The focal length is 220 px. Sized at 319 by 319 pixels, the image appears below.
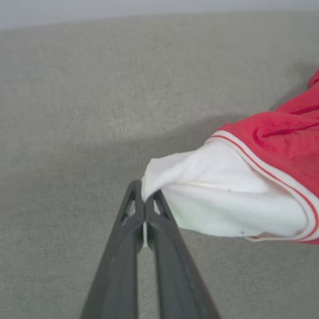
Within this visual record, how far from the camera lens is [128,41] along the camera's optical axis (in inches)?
12.07

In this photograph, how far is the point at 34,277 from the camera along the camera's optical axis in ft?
0.689

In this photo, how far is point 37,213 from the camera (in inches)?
8.86

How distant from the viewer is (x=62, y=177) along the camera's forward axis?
0.779ft

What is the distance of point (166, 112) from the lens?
272 mm

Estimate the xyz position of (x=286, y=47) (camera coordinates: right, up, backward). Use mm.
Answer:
(192, 170, -333)

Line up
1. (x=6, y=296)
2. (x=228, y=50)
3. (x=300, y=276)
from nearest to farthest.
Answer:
(x=6, y=296), (x=300, y=276), (x=228, y=50)

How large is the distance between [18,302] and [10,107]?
0.219m

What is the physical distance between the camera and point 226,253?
23.7 cm

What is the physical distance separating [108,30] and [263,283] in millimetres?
378

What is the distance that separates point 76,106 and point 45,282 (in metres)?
0.197

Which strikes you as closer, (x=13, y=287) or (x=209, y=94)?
(x=13, y=287)

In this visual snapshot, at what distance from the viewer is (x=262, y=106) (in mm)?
287

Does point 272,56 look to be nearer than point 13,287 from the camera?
No

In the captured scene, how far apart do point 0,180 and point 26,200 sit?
40 millimetres

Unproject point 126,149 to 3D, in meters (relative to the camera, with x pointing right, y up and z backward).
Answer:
(-0.040, 0.012, -0.254)

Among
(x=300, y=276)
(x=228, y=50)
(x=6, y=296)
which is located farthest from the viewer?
(x=228, y=50)

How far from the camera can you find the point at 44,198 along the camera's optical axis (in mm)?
230

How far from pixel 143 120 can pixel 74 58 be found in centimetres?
13.4

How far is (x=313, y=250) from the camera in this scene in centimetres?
25.0

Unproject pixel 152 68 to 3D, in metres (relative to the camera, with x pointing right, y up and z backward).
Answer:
(-0.010, 0.123, -0.293)

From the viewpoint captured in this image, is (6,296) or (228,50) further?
(228,50)
